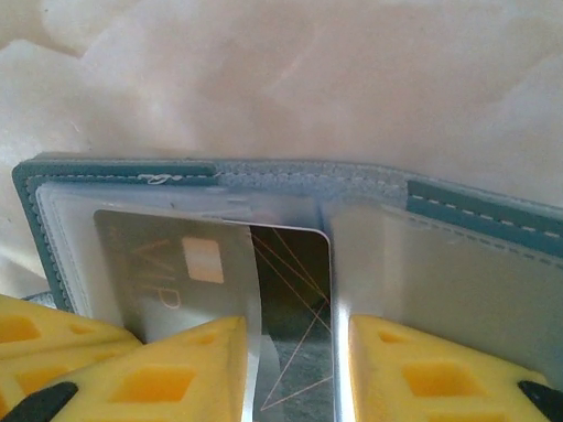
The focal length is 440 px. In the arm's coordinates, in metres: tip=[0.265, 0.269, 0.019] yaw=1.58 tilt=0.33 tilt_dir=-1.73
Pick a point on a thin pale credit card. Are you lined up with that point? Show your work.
Thin pale credit card: pixel (183, 272)
Where the gripper would land: (299, 333)
Gap right in the image ≈ -0.028 m
Gap up in the image ≈ 0.010 m
Image right, in the arm's axes = (cos(yaw), sin(yaw)) = (cos(1.58), sin(1.58)) = (-0.009, 1.000)
Image up, in the arm's axes = (-sin(yaw), cos(yaw)) = (-1.000, -0.009)
Move = gap right × image right + gap up × image up = -0.028 × (-0.009, 1.000) + 0.010 × (-1.000, -0.009) = (-0.010, -0.028) m
Goal = tip + move = (0.265, 0.269) + (-0.010, -0.028) = (0.255, 0.241) m
Length of the move = √((-0.010)² + (-0.028)²) = 0.030 m
Lined up (within 0.02 m)? 0.030 ≥ 0.02, so no
